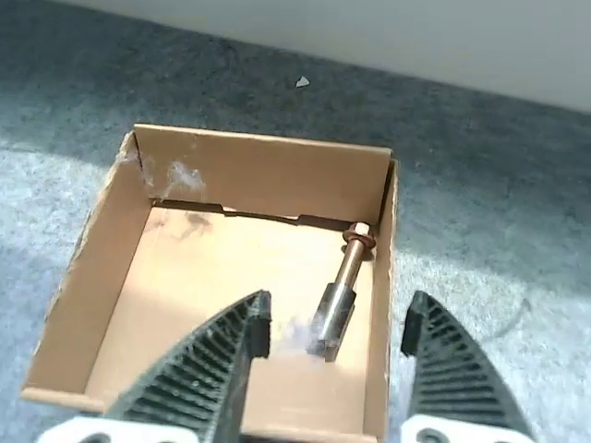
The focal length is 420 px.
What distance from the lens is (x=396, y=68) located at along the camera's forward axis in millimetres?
334

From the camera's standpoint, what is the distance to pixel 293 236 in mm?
262

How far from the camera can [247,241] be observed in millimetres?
261

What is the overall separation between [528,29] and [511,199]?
0.370 feet

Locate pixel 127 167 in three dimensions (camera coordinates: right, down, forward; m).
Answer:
(-0.103, -0.031, 0.241)

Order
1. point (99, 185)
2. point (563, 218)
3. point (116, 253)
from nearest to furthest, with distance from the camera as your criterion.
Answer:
point (116, 253) → point (563, 218) → point (99, 185)

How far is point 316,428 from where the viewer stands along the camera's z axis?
0.21 metres

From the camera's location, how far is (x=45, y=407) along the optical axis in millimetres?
219

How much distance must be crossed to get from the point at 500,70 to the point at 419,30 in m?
0.07

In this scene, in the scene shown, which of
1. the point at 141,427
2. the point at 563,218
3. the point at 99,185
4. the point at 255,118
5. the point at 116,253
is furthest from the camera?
the point at 255,118

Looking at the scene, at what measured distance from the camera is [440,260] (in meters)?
0.25

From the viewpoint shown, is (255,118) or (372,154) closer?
(372,154)

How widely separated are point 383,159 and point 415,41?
134 millimetres

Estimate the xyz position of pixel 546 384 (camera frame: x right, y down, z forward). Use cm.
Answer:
(12.6, 8.5, 21.9)

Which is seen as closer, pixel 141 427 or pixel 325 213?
pixel 141 427

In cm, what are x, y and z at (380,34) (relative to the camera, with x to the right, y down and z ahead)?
(5.6, -14.1, 31.5)

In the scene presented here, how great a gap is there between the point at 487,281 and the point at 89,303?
0.727 feet

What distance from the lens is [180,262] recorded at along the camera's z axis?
0.26 metres

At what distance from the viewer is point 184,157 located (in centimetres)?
24.3

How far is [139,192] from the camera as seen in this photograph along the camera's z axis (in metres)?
0.26

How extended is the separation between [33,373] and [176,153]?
0.13 meters

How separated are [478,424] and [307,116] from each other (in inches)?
10.40
